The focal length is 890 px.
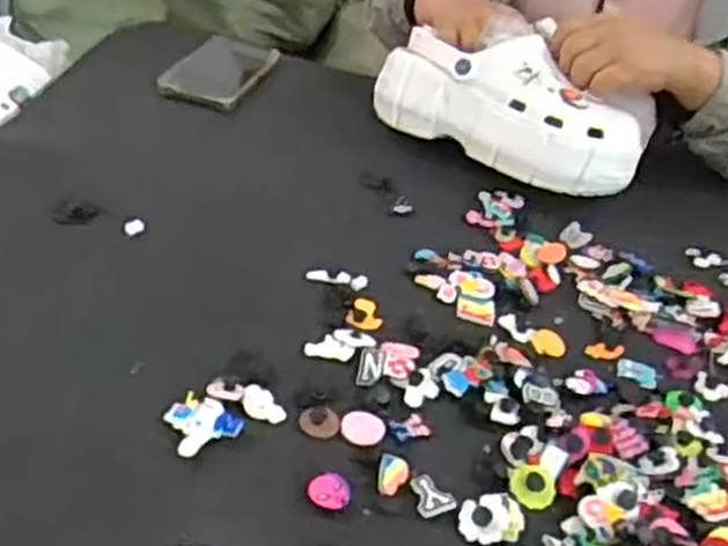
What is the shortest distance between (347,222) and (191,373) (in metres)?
0.222

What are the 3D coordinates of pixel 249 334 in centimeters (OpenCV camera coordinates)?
(-7.7, 4.2, 60.1)

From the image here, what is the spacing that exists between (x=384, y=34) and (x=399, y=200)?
0.352m

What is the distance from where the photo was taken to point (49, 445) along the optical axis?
0.497m

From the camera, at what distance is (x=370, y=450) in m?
0.536

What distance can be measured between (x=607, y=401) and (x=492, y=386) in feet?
0.270

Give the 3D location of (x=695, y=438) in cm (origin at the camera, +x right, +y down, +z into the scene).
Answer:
(21.7, 10.9, 58.3)

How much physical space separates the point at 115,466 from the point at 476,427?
0.221 m

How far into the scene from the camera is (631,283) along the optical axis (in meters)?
0.715

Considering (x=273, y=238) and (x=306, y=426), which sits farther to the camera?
(x=273, y=238)

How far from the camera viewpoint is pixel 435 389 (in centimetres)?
58.3

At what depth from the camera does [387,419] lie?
0.558 meters

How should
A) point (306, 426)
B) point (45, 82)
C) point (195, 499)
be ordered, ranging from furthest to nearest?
1. point (45, 82)
2. point (306, 426)
3. point (195, 499)

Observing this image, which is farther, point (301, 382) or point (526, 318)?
point (526, 318)

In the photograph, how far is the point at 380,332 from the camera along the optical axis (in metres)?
0.630

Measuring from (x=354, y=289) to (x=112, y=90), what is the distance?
348 millimetres

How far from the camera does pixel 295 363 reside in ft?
1.929

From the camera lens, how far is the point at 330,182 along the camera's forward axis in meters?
0.789

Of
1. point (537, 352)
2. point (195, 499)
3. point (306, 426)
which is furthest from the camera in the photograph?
point (537, 352)

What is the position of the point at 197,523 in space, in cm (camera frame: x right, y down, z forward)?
(-8.7, 13.2, 47.0)

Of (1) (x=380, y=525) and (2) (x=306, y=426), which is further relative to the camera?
(2) (x=306, y=426)

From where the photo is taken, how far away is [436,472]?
0.533 metres

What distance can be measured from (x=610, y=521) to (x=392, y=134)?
474mm
